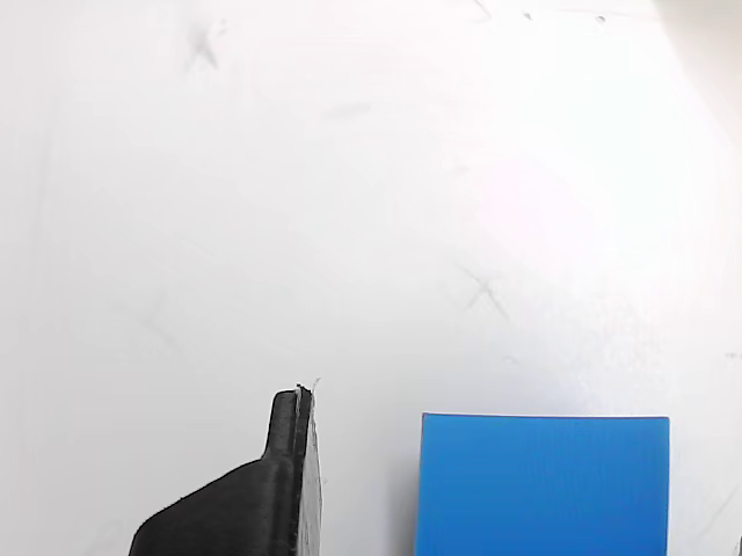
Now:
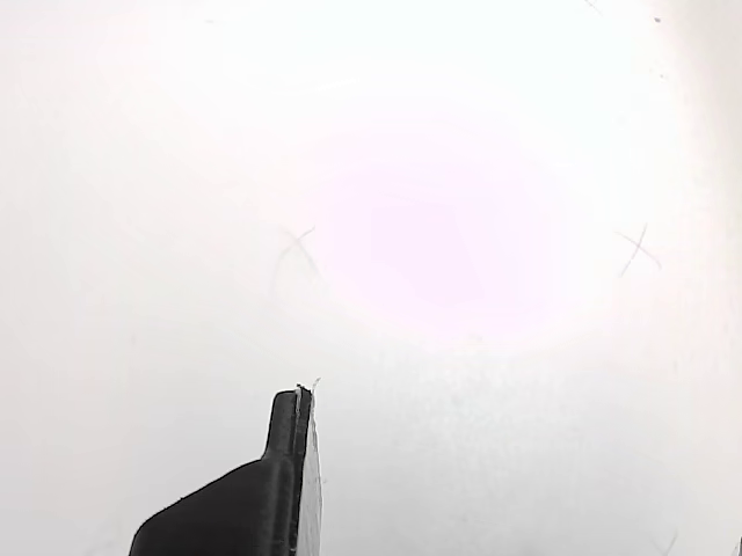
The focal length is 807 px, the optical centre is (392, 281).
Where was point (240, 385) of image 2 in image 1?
out of view
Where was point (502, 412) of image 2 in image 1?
out of view
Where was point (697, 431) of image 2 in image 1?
out of view
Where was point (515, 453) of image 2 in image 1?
out of view
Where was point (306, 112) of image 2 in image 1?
out of view
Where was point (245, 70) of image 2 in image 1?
out of view
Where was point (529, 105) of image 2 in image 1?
out of view
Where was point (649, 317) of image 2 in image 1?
out of view
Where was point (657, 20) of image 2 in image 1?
out of view
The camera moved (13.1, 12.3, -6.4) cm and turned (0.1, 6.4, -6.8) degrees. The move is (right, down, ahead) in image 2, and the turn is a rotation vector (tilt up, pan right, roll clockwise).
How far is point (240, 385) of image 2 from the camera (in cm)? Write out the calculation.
Same point in image 1: out of view, so can't triangulate
Depth by eye ≈ 22.0 cm
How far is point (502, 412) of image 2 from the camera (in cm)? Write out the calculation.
Same point in image 1: out of view, so can't triangulate
Depth by eye ≈ 22.3 cm
